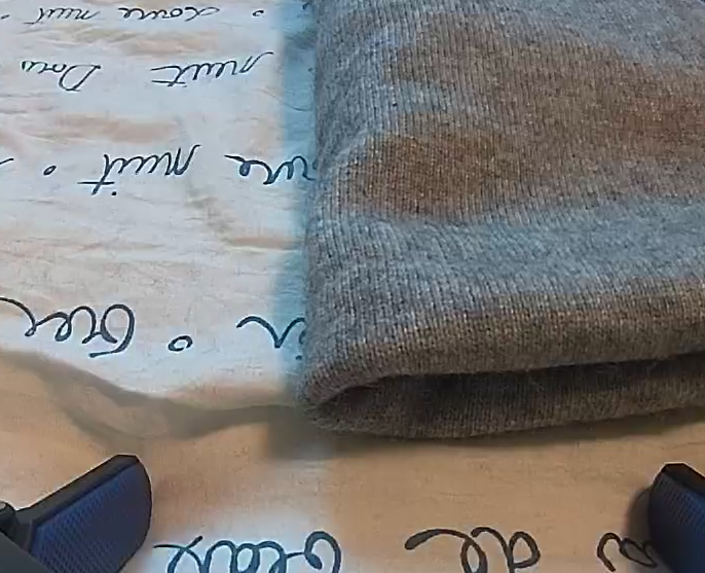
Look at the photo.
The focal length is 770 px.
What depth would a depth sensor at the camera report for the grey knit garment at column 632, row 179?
18.3 centimeters
